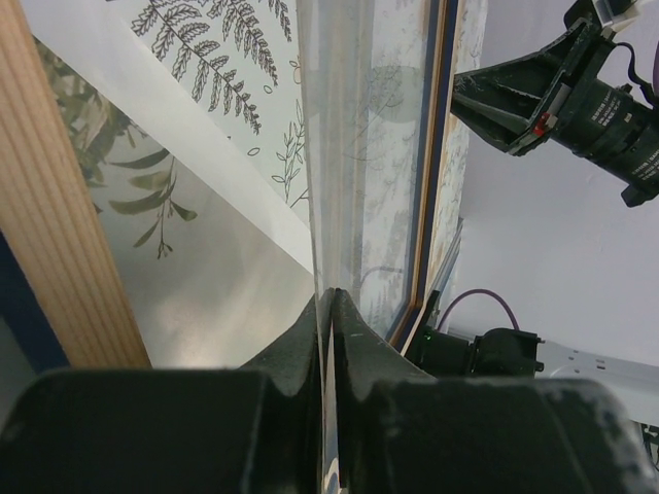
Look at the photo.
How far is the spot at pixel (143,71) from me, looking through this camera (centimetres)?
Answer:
It's about 9.8 cm away.
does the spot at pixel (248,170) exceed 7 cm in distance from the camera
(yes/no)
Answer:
yes
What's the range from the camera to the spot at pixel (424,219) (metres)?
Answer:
About 0.391 m from the camera.
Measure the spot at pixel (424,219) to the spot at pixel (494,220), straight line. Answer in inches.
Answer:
Roughly 15.6 in in a straight line.
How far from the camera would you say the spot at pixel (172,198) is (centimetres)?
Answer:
11.5 cm or so.
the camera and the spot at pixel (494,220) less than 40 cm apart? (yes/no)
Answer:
no
